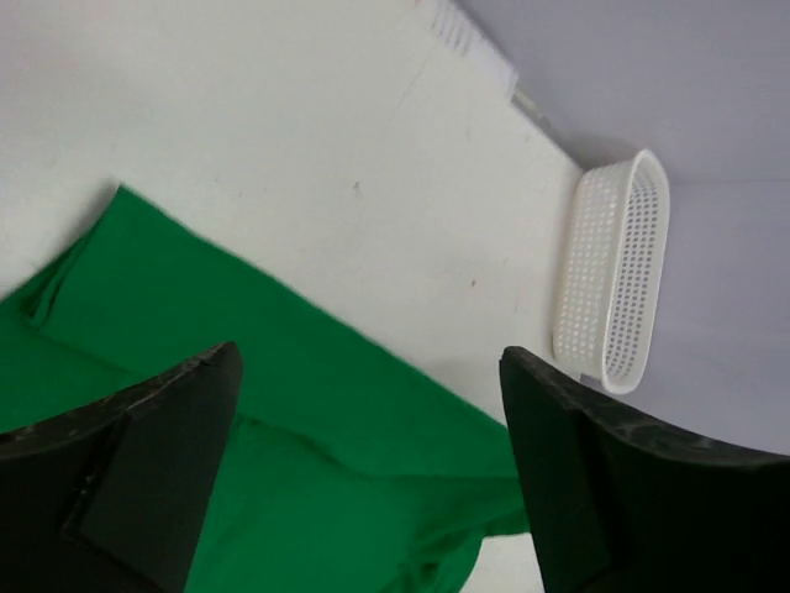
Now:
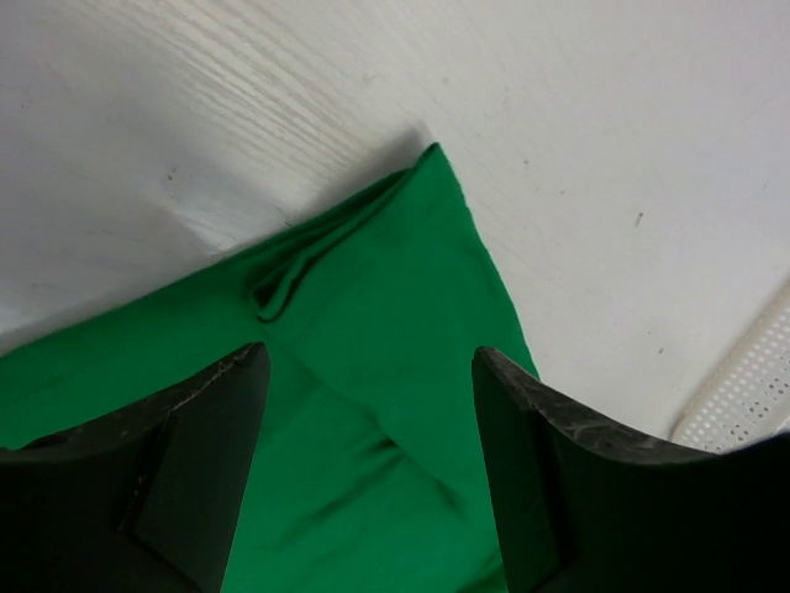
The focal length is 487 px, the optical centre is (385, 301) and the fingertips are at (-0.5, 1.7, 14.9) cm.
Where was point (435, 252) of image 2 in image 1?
[164, 254]
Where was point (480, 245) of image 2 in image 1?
[201, 238]
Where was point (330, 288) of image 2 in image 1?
[85, 296]
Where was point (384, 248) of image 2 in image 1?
[116, 260]
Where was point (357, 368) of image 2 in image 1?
[147, 351]
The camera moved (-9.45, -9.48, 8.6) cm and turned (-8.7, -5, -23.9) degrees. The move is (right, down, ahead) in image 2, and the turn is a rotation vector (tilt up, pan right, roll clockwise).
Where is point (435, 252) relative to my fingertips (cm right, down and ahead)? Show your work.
Match in image 1: (164, 254)
Lens distortion: small
Corrected for the turn = (164, 254) rotated by (8.7, 5, 23.9) degrees = (258, 104)
Disparity in x = 258 - 435 = -177 px
Pixels from centre = 258 - 385 = -127 px
Depth = (focal length * move right - pixels from centre * move ahead) / disparity = (487 * (-9.45) - (-127) * 8.6) / (-177) = (-4602.15 - (-1092.2)) / (-177) = -3509.95 / (-177) = 19.8 cm
Right of the camera = (x - centre x) * depth / focal length = (435 - 385) * 19.8 / 487 = 2.0 cm
Down from the camera = (y - centre y) * depth / focal length = (252 - 301) * 19.8 / 487 = -2.0 cm
Offset = (right, down, depth) - fingertips = (2.0, -2.0, 19.8) - (-0.5, 1.7, 14.9) = (2.5, -3.7, 4.9) cm
Would closing now pinch that exact spot? no
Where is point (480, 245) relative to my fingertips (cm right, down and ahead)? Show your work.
Match in image 1: (201, 238)
Lens distortion: small
Corrected for the turn = (201, 238) rotated by (8.7, 5, 23.9) degrees = (297, 103)
Disparity in x = 297 - 480 = -183 px
Pixels from centre = 297 - 385 = -88 px
Depth = (focal length * move right - pixels from centre * move ahead) / disparity = (487 * (-9.45) - (-88) * 8.6) / (-183) = (-4602.15 - (-756.8)) / (-183) = -3845.35 / (-183) = 21.0 cm
Right of the camera = (x - centre x) * depth / focal length = (480 - 385) * 21.0 / 487 = 4.1 cm
Down from the camera = (y - centre y) * depth / focal length = (245 - 301) * 21.0 / 487 = -2.4 cm
Offset = (right, down, depth) - fingertips = (4.1, -2.4, 21.0) - (-0.5, 1.7, 14.9) = (4.6, -4.1, 6.1) cm
Would closing now pinch that exact spot? no
